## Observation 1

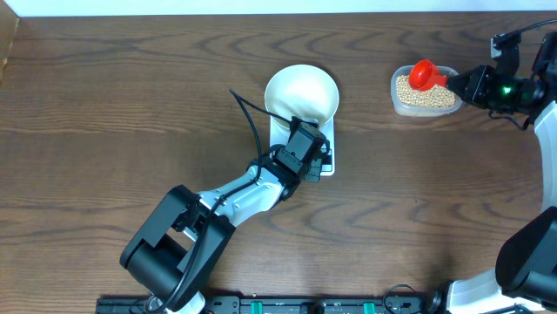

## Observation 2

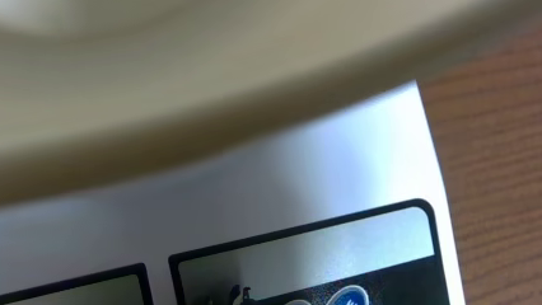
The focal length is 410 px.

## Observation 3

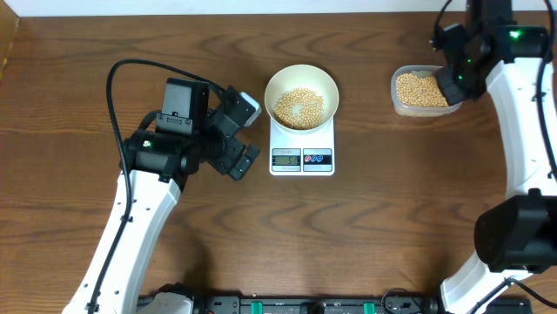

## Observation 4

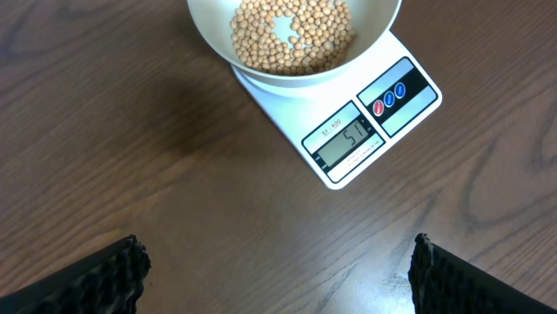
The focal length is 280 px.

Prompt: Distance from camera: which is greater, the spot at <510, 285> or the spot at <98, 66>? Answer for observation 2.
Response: the spot at <510, 285>

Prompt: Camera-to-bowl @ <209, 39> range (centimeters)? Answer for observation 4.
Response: 21.4 centimetres

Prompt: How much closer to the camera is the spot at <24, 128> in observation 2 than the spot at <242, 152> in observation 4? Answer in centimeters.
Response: 22.1 centimetres

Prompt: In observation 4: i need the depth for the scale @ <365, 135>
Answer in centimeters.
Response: 28.7 centimetres

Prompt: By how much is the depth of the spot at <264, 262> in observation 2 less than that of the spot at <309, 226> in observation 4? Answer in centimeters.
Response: 19.6 centimetres

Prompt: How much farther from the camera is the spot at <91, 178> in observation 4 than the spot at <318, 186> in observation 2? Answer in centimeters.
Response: 20.2 centimetres

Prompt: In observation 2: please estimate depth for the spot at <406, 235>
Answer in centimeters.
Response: 10.8 centimetres

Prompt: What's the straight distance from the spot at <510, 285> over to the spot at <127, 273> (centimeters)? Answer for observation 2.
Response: 11.8 centimetres

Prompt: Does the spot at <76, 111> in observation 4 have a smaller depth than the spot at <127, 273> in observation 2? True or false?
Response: false

